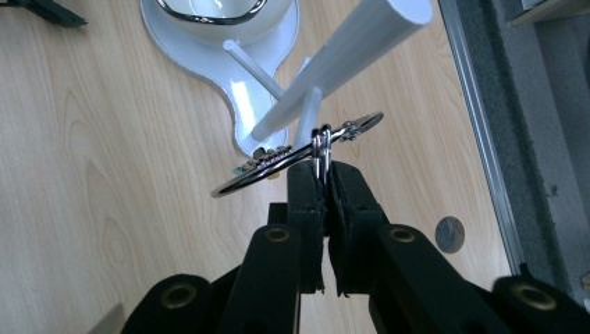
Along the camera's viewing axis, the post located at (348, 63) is 12.3 cm out.
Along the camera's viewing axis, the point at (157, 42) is 30.3 cm out.
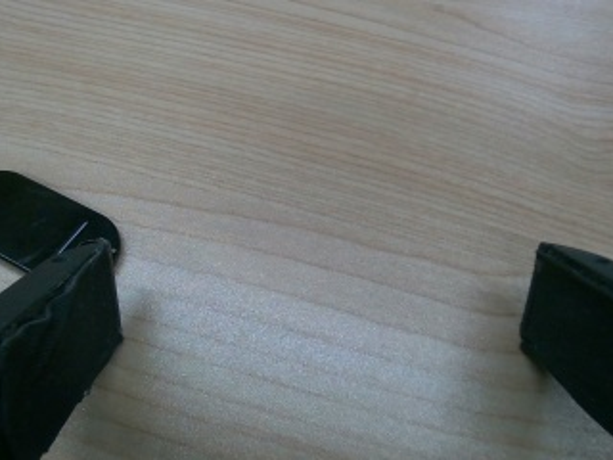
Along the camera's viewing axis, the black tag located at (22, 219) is 10.0 cm out.
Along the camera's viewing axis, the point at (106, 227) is 10.1 cm out.
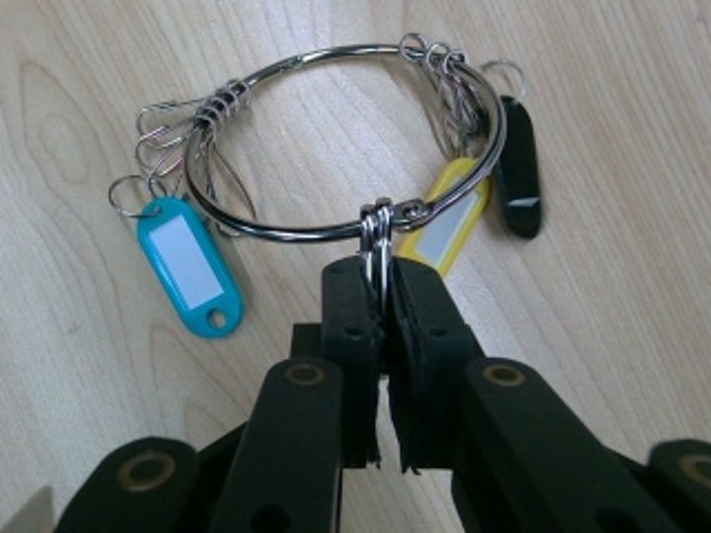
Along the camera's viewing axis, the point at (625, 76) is 16.8 cm out.
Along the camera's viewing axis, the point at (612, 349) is 16.5 cm out.
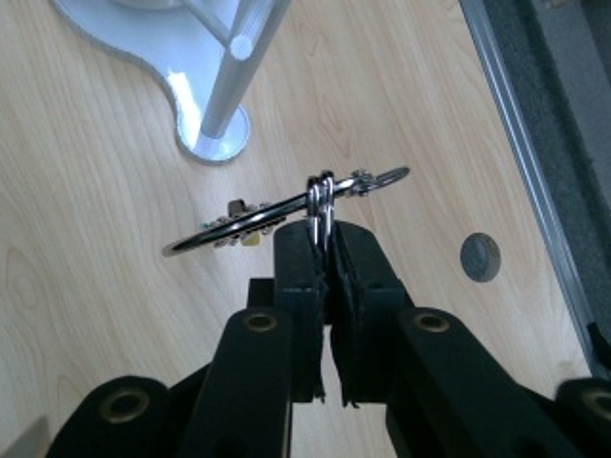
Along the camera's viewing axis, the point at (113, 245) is 30.4 cm out.
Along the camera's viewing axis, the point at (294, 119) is 36.4 cm out.
